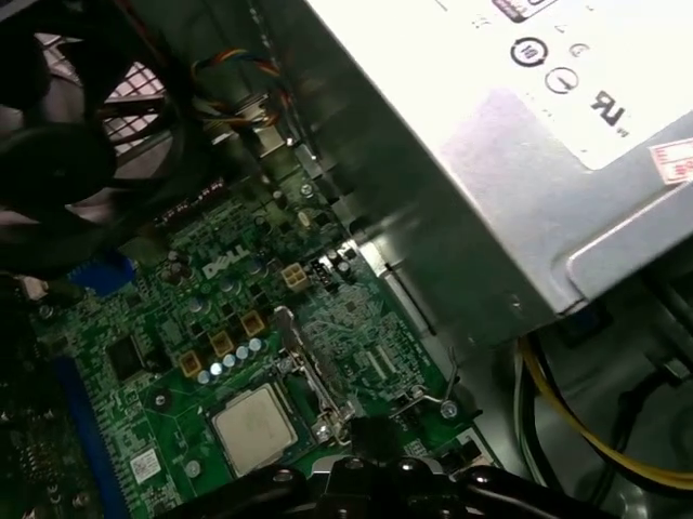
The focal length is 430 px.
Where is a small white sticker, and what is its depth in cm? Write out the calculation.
Position in the image: (145, 465)
Endpoints: (133, 473), (157, 459)
Apparent span = √((157 - 133)² + (473 - 459)²) = 28 px
Real span ≈ 1.4 cm
Distance from the camera = focal length × real span / apparent span = 430 × 1.4 / 28 = 21.5 cm
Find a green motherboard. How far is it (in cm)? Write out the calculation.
Position in the image: (232, 362)
Endpoints: (111, 462), (383, 284)
Apparent span = √((383 - 111)² + (462 - 284)²) = 325 px
Real span ≈ 16.0 cm
Distance from the camera = focal length × real span / apparent span = 430 × 16.0 / 325 = 21.2 cm
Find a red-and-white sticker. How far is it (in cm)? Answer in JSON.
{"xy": [672, 157], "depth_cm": 6.7}
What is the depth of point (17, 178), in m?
0.135
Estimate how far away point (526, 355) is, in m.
0.175
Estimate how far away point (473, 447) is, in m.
0.188
